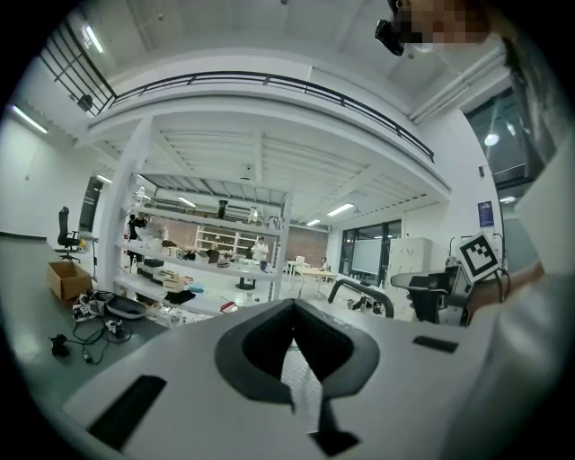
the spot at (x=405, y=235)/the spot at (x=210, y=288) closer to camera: The spot at (x=210, y=288)
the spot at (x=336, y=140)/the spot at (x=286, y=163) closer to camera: The spot at (x=336, y=140)
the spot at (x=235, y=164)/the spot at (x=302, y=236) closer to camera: The spot at (x=235, y=164)
